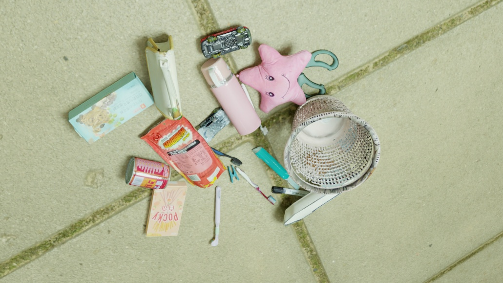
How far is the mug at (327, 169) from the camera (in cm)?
123.5
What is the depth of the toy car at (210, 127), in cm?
111.3
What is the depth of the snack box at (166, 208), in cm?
116.4
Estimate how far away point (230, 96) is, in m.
1.03
